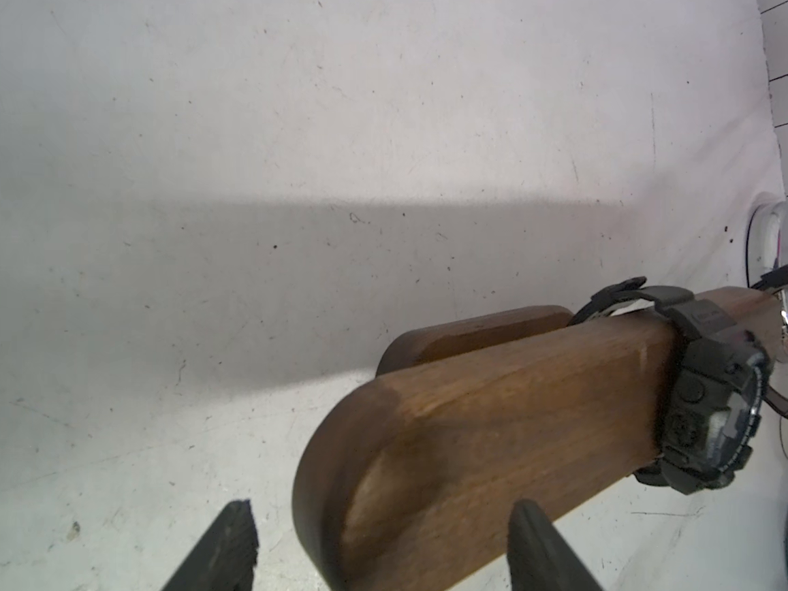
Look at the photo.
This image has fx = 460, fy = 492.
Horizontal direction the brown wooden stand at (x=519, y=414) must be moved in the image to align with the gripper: left.
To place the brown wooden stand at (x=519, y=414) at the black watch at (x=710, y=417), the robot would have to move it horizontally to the right in the image.
